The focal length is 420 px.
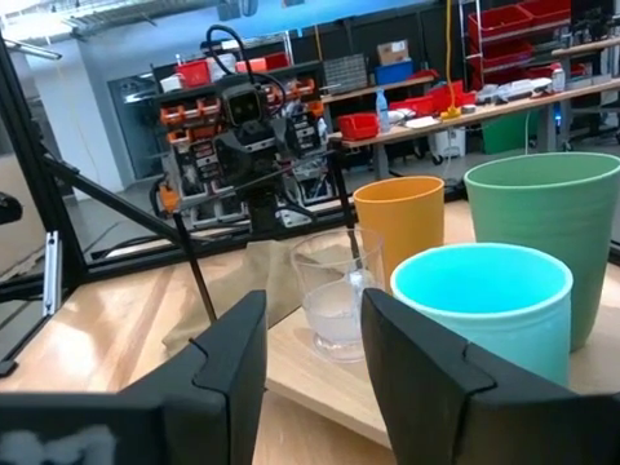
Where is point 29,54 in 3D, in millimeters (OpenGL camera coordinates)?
(-3141, 1988, -4401)

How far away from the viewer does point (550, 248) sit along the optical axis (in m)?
0.249

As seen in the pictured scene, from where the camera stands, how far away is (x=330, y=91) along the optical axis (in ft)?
12.234

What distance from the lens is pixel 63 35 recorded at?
14.621ft

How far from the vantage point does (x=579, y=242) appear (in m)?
0.246

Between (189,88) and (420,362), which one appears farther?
(189,88)

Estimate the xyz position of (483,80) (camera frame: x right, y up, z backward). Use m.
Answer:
(1.554, 1.368, -3.923)

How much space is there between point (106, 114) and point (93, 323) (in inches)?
192.60

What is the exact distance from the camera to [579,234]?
24.4cm

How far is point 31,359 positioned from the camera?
0.479 m

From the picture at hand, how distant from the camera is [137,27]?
14.987ft

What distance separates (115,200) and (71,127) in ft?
15.813

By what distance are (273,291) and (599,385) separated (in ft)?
1.031

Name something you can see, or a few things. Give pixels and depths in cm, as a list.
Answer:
- shelf [291,359]: 32.6 cm

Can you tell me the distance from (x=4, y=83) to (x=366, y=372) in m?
0.676

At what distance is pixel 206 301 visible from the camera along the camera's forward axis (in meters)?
0.344

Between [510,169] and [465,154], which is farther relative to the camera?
[465,154]

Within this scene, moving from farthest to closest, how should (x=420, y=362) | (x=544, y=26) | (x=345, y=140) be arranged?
1. (x=544, y=26)
2. (x=345, y=140)
3. (x=420, y=362)
